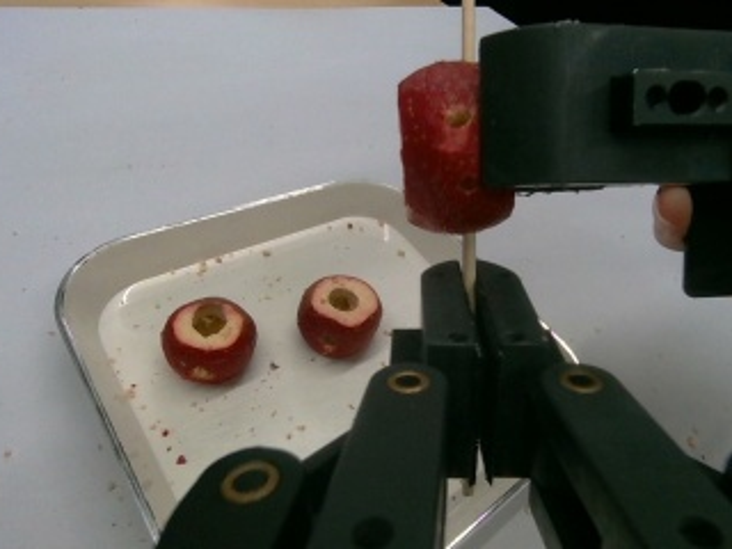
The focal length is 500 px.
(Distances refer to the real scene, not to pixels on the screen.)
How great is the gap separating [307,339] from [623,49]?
14.2 cm

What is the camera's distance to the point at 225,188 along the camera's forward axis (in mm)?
248

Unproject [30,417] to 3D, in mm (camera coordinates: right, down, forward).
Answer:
(-101, 43, 160)

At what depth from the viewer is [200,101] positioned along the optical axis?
0.297 metres

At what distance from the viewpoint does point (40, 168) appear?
235mm

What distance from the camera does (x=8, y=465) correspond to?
150 millimetres

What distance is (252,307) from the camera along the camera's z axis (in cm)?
19.9

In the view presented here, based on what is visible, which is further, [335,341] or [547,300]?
[547,300]

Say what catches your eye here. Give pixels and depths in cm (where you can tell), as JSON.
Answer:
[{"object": "white rectangular tray", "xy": [90, 284], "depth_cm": 18.1}, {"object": "thin wooden skewer", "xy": [470, 245]}]

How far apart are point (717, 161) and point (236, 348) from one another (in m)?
0.140

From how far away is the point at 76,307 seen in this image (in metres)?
0.174

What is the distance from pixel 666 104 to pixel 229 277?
17.1 cm

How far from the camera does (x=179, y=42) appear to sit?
341mm

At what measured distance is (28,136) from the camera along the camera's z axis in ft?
0.816

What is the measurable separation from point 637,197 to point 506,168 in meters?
0.309

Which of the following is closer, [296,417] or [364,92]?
[296,417]

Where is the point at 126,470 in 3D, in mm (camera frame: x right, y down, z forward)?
(-62, 51, 135)

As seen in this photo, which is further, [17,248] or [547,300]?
[547,300]
